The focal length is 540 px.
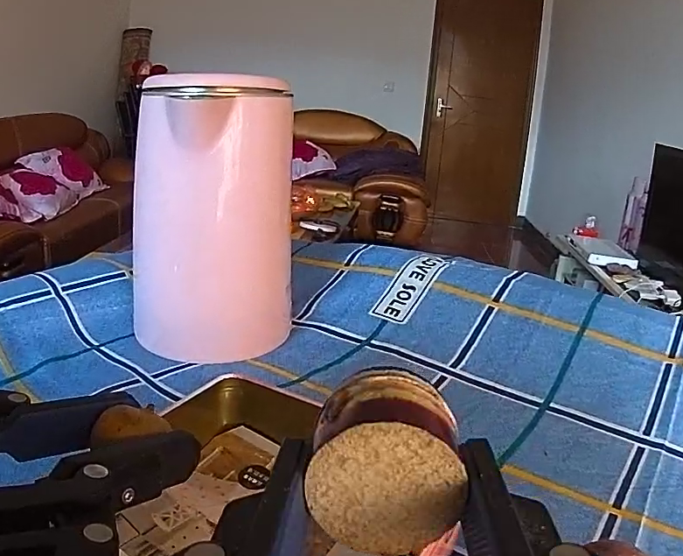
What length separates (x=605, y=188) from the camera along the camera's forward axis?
2.760m

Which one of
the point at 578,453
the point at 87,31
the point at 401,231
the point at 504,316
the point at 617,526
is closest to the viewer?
the point at 617,526

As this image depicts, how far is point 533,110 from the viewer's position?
13.520ft

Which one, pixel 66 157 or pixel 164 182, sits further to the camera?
pixel 66 157

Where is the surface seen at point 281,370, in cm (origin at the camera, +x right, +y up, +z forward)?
(-4.6, -7.0, 40.1)

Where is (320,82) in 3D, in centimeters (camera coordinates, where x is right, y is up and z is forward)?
(-18.3, 156.0, 410.8)

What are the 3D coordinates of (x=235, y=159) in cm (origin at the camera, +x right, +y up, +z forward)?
(-7.5, 8.3, 36.7)

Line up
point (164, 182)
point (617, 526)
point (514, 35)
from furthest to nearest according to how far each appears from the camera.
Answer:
point (514, 35), point (164, 182), point (617, 526)

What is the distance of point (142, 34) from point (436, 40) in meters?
2.440

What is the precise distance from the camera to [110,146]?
3.519 metres

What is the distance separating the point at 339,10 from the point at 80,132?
2.179 metres

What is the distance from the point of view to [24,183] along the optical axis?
2.247 meters

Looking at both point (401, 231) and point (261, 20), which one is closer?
point (401, 231)

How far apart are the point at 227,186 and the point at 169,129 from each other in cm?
5.9

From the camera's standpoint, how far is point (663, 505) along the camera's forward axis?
257 millimetres

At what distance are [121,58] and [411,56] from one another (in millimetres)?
2430

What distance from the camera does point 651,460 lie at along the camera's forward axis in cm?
29.6

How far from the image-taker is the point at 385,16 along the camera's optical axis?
393.1 cm

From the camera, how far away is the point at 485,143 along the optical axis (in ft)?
13.919

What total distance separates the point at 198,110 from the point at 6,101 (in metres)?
3.427

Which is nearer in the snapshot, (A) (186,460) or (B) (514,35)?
(A) (186,460)

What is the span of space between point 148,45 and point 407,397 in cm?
473.4

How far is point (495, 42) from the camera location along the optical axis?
3968mm
